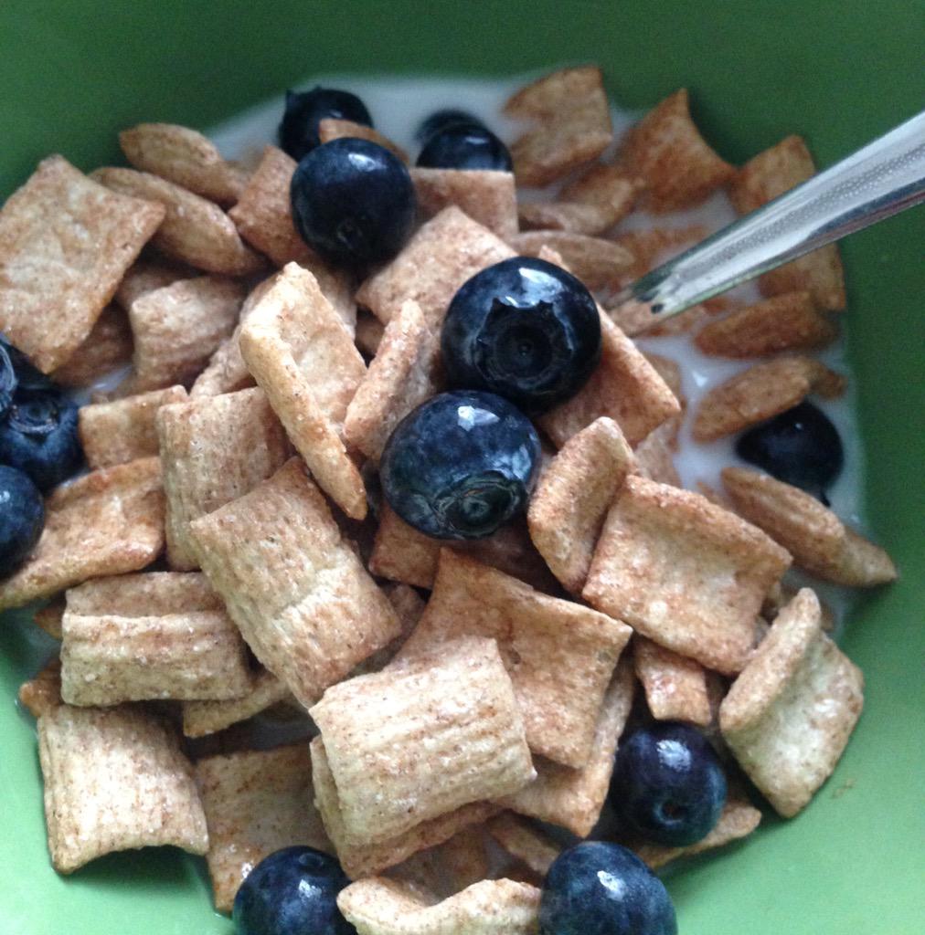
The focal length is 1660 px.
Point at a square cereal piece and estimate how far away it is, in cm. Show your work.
Location: (308, 377)
Opposite edges: (278, 276), (351, 517)
Span in the image = √((351 − 278)² + (517 − 276)²) = 252 px
True span ≈ 2.5 cm
Depth = focal length × true span ÷ span in the image = 1660 × 2.5 ÷ 252 = 16.5 cm
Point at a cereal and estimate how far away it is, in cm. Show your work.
Location: (293, 583)
Opposite edges: (240, 498), (347, 671)
Span in the image = √((347 − 240)² + (671 − 498)²) = 203 px
True span ≈ 2.0 cm
Depth = focal length × true span ÷ span in the image = 1660 × 2.0 ÷ 203 = 16.4 cm
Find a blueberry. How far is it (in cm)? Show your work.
Location: (461, 466)
Opposite edges: (388, 499), (536, 430)
Span in the image = √((536 − 388)² + (499 − 430)²) = 163 px
True span ≈ 1.6 cm
Depth = focal length × true span ÷ span in the image = 1660 × 1.6 ÷ 163 = 16.3 cm
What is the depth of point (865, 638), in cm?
18.1
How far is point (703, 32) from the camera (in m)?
0.184
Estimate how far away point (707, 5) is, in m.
0.182
